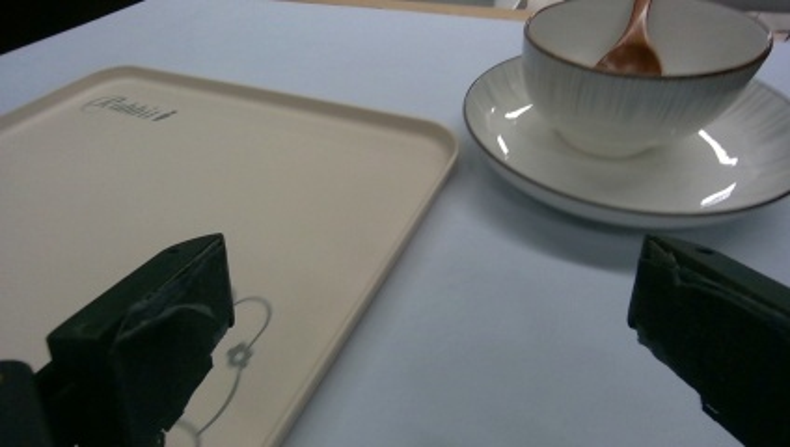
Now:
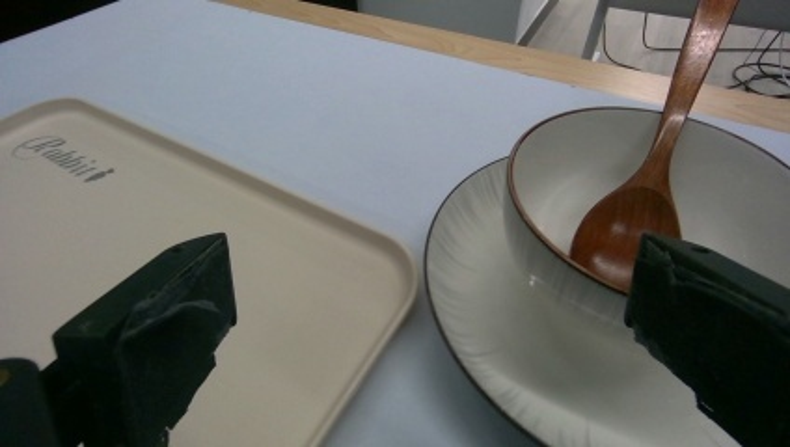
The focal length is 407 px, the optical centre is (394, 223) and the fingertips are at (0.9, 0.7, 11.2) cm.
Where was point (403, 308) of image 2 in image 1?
[447, 166]
